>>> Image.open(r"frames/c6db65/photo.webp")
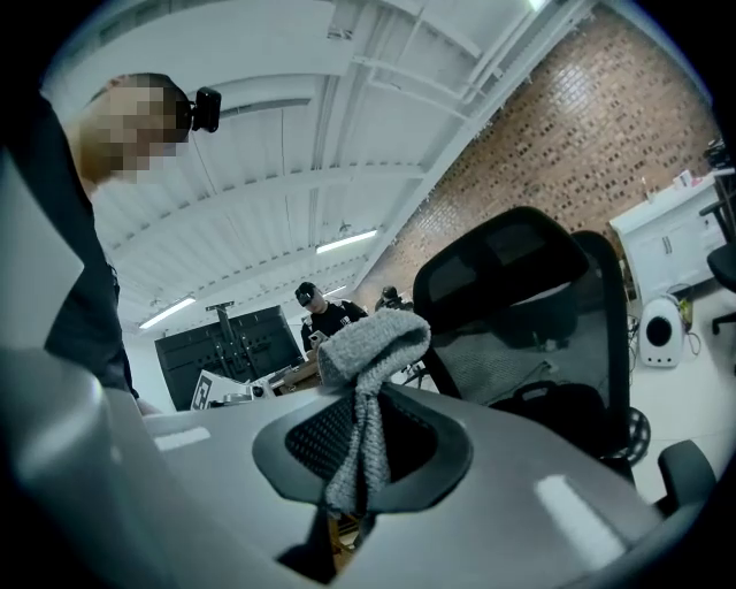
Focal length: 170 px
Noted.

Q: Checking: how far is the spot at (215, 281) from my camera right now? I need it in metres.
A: 2.56
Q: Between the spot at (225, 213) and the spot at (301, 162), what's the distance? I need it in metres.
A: 1.06
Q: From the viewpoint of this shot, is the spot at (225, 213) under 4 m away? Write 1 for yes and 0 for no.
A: 1
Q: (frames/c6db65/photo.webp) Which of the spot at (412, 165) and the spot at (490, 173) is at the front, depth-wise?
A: spot at (490, 173)
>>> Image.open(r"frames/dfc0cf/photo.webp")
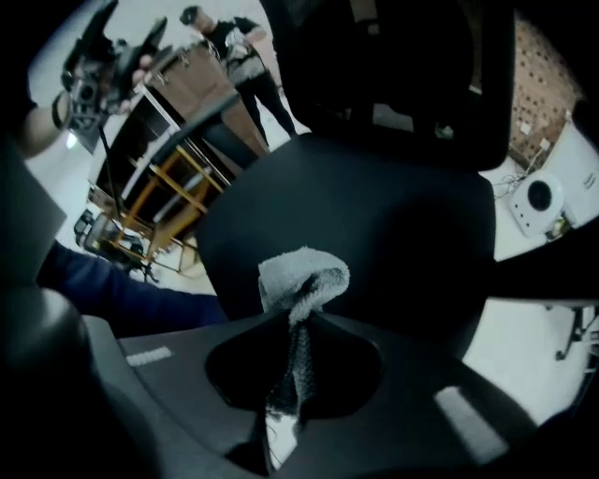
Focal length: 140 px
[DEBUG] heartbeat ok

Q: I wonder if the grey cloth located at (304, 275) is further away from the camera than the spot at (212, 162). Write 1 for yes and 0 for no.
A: 0
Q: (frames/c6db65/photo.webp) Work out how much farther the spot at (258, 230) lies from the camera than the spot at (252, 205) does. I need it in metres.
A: 0.44
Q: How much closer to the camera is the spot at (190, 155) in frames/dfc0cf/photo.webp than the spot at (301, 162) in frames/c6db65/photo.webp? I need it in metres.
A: 1.00
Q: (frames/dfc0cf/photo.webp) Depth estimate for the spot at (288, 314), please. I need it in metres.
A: 0.10
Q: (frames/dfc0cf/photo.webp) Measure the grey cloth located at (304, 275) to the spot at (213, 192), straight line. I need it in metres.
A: 0.91
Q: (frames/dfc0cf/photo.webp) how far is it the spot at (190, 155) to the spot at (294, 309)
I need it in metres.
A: 0.88
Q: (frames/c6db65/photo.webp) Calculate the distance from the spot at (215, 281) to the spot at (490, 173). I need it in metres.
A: 4.57
